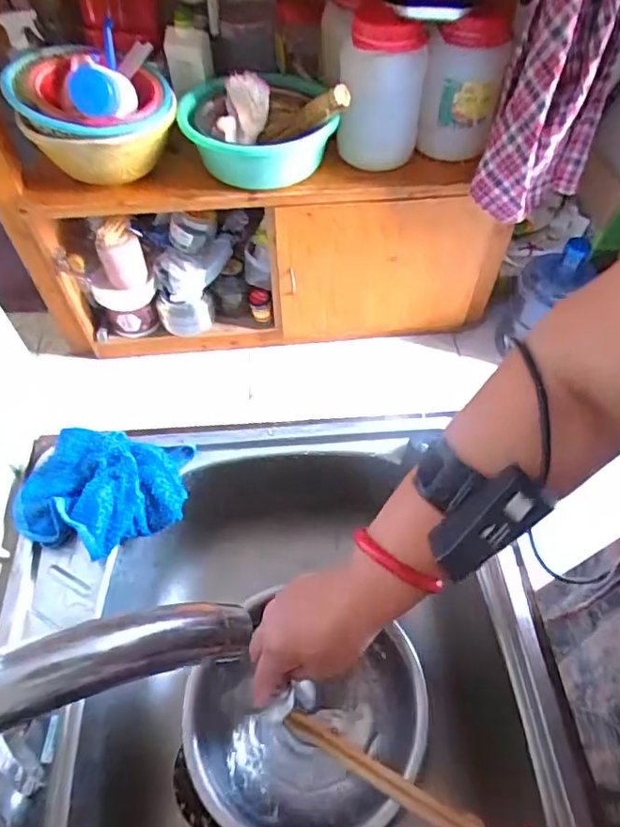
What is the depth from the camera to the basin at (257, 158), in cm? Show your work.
Opposite edges: (176, 123), (339, 123)
Physical size across the line of sight ≈ 33.6 cm
Size in the image = 339 - 176 = 163 px
Focal length ≈ 540 px
Distance = focal length * physical size / size in the image = 540 * 33.6 / 163 = 111.3 cm
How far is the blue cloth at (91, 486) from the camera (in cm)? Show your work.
Opposite edges: (14, 499), (186, 499)
Physical size across the line of sight ≈ 14.7 cm
Size in the image = 186 - 14 = 172 px
Distance = focal length * physical size / size in the image = 540 * 14.7 / 172 = 46.2 cm
